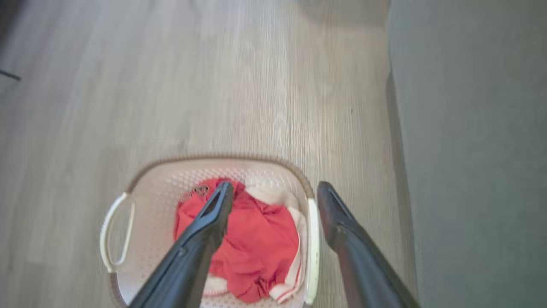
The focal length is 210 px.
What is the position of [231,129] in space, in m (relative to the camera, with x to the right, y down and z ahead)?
(-0.100, -0.056, 0.507)

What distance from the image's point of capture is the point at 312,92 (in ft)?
1.587

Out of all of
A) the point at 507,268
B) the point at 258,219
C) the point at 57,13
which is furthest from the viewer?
the point at 57,13

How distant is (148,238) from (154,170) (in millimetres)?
122

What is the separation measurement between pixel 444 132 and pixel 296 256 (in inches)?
9.93

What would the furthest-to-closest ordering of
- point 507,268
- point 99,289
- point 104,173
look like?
point 104,173, point 99,289, point 507,268

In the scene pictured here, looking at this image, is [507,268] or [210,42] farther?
[210,42]

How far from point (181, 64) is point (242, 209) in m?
0.483

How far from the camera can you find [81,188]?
57.0cm

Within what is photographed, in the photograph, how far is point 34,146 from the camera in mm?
683

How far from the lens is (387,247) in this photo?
0.364 meters

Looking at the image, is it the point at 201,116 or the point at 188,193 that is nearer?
the point at 188,193

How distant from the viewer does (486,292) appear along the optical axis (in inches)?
5.83

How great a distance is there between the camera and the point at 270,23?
576mm

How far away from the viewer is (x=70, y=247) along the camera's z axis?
0.516 metres

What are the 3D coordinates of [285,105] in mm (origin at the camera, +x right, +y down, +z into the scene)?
(28, -110, 491)

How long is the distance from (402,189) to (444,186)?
199mm

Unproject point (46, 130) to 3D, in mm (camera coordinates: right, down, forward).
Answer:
(-775, -78, 692)

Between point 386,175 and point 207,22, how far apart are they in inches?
25.77

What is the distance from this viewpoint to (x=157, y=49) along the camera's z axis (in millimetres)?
661

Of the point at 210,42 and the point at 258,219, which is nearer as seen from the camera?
the point at 258,219

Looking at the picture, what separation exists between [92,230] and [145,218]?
0.291m

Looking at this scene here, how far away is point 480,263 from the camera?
15.5 centimetres
